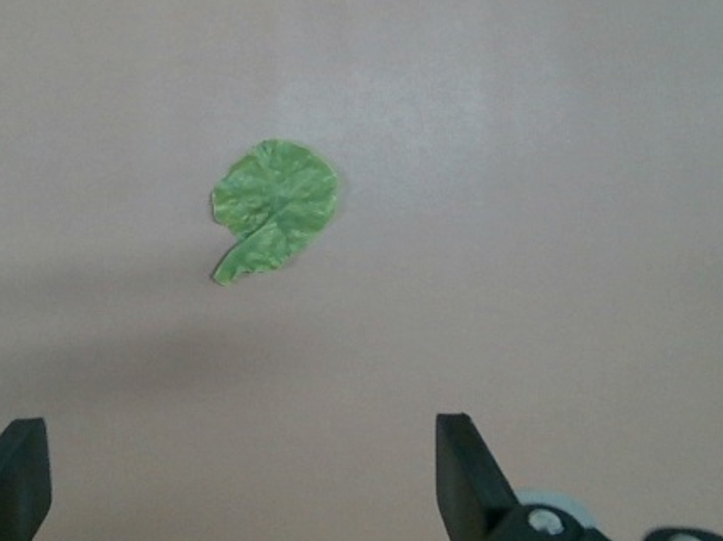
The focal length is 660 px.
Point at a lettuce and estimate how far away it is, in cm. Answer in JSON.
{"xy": [279, 209], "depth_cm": 62.1}
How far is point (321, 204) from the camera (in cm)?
62.2
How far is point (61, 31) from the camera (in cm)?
61.5
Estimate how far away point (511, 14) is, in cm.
62.8
